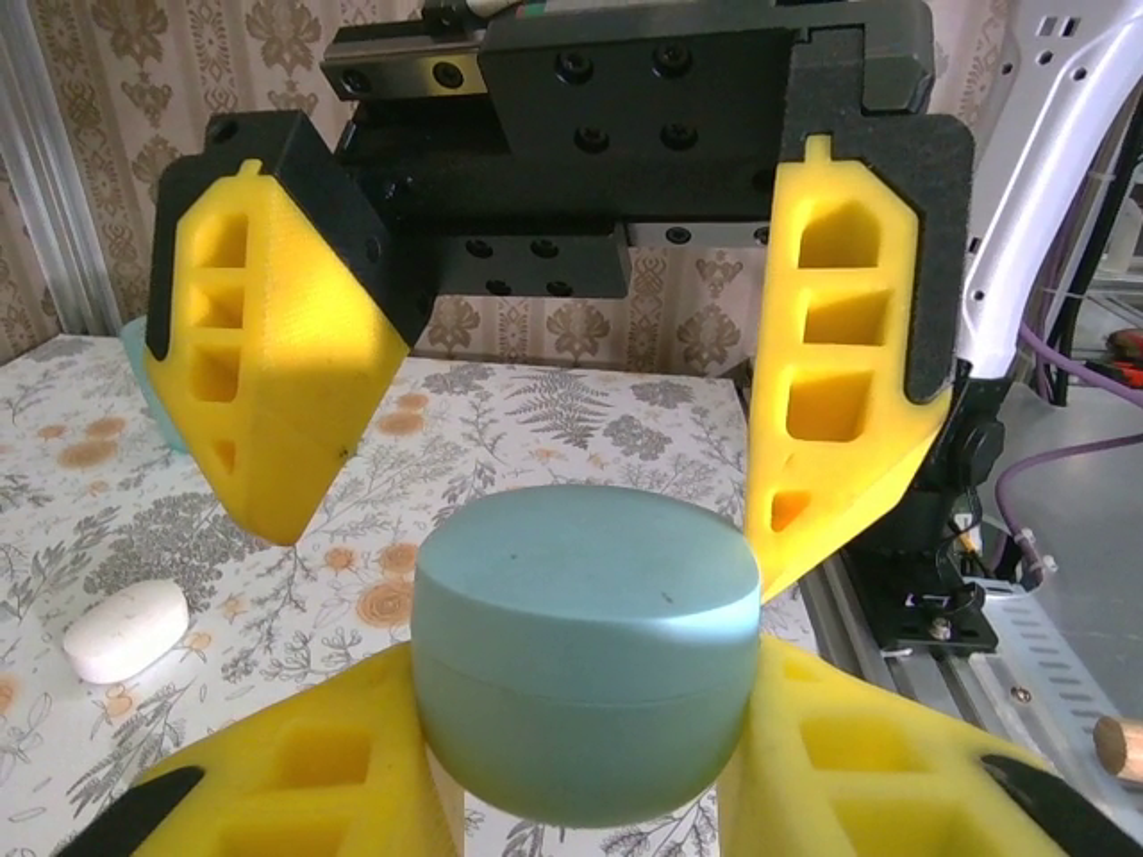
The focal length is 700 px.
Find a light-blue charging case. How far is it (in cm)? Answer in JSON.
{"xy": [590, 615], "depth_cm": 6.3}
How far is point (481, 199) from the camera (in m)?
0.151
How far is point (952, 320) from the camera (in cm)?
9.1
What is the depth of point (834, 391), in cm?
9.7
